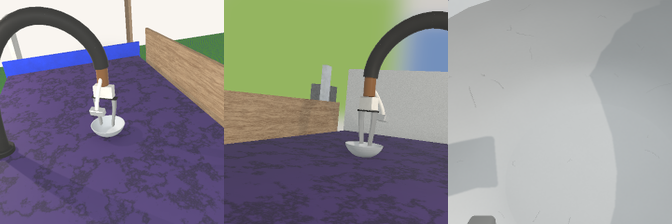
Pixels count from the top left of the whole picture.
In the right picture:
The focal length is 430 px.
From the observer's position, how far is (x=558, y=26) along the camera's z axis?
106mm

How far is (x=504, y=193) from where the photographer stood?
5.60 inches

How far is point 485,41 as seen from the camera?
10.5 centimetres

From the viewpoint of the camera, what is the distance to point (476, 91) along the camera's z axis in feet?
0.399

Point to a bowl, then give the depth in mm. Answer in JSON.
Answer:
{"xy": [599, 149], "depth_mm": 135}
